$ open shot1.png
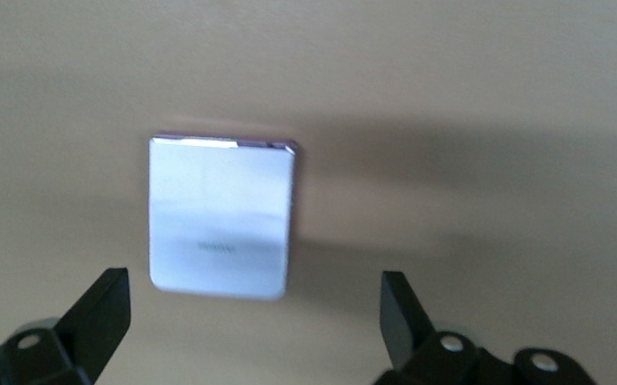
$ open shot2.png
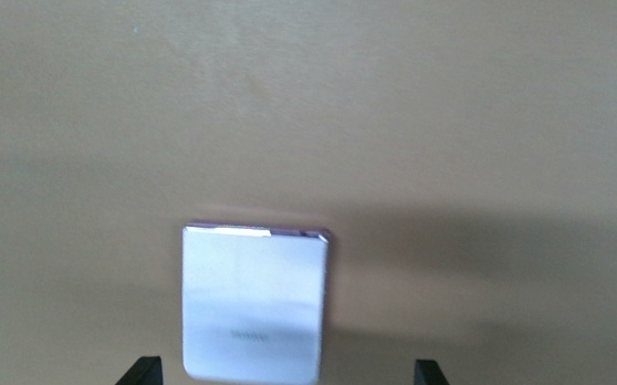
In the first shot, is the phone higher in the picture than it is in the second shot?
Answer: yes
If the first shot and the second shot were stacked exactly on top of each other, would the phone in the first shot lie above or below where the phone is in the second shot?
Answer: above
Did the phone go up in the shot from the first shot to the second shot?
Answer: no
